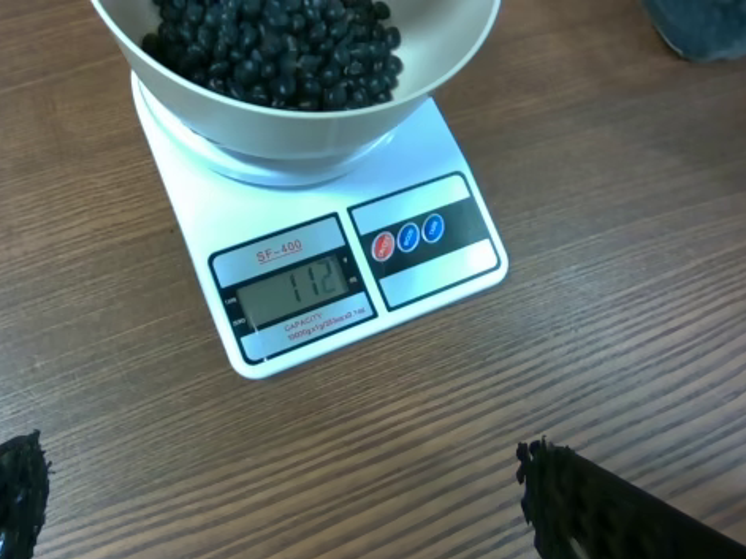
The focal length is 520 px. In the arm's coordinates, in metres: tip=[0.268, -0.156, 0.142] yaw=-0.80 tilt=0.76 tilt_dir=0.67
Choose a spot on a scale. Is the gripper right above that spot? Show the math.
Scale: pixel (423, 262)
Spot straight below the gripper: (264, 453)
Error right in the image: about 0.076 m
Error up in the image: about 0.092 m
Image right, in the arm's axes = (cos(yaw), sin(yaw)) = (cos(-0.80), sin(-0.80)) = (0.697, -0.717)
Image up, in the arm's axes = (-sin(yaw), cos(yaw)) = (0.717, 0.697)
Move = error right * image right + error up * image up = 0.076 * (0.697, -0.717) + 0.092 * (0.717, 0.697) = (0.119, 0.010) m
Goal = tip + move = (0.268, -0.156) + (0.119, 0.010) = (0.387, -0.146) m
Distance to move = sqrt(0.119^2 + 0.010^2) = 0.119 m
Lined up (within 0.02 m)? 0.119 >= 0.02, so no
